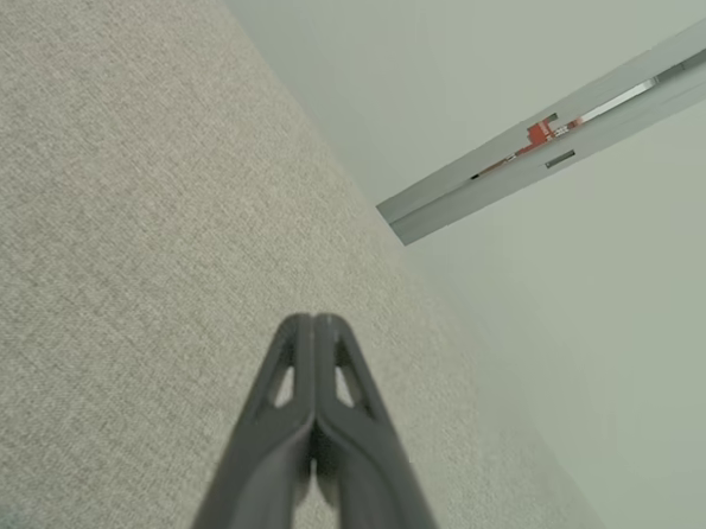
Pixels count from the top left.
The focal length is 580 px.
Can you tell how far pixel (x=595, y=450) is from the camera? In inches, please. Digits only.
38.5
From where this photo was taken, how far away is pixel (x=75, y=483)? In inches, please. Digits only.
6.0
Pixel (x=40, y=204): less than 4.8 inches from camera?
no
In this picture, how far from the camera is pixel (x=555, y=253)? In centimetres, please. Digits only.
80.1
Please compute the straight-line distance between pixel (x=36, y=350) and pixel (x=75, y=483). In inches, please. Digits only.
1.6
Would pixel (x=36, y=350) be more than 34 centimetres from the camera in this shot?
no
